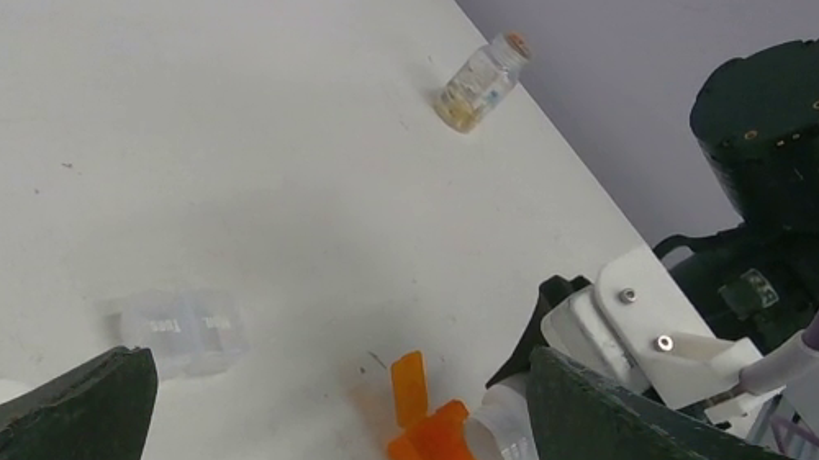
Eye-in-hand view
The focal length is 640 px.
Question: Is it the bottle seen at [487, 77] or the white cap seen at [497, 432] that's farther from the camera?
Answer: The bottle

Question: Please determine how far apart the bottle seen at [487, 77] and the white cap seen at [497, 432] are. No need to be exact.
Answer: 0.39 metres

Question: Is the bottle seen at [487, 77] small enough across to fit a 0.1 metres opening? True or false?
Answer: True

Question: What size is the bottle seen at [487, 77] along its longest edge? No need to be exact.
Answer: 0.10 metres

